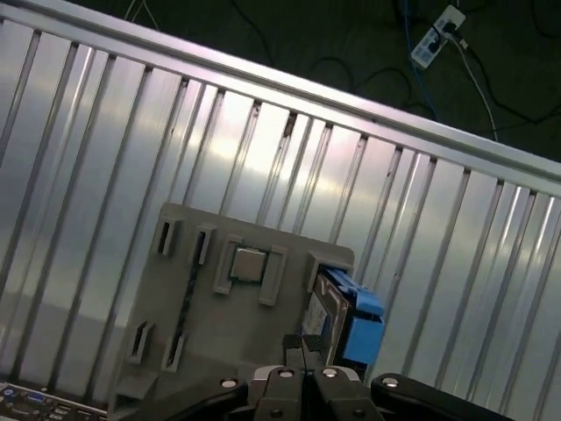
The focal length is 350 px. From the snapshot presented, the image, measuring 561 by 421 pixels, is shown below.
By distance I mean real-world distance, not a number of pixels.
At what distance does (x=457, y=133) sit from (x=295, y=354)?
33.4 cm

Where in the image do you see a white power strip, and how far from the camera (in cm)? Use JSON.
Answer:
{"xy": [435, 39], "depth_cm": 119.8}

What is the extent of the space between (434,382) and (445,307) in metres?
0.084

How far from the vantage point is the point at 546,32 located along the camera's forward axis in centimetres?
123.9

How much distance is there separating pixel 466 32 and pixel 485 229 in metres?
1.163

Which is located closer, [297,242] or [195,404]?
[195,404]

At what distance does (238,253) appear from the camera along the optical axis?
1.142 feet

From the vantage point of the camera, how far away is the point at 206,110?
366 millimetres

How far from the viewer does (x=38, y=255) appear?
36.0 centimetres

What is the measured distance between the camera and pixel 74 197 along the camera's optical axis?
36.1cm

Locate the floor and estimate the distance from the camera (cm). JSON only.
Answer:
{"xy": [262, 34], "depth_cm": 120.4}

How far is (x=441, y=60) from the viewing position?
1.221 metres

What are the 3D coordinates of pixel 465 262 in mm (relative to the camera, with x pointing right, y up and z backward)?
(204, -51, -378)

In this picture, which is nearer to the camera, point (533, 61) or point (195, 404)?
point (195, 404)

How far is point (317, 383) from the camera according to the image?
10.9 cm

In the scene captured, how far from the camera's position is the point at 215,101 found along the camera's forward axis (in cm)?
37.1

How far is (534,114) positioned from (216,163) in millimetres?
1354

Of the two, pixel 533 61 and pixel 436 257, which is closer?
pixel 436 257

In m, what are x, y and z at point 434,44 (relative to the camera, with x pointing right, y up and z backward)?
(0.542, 0.598, -1.200)
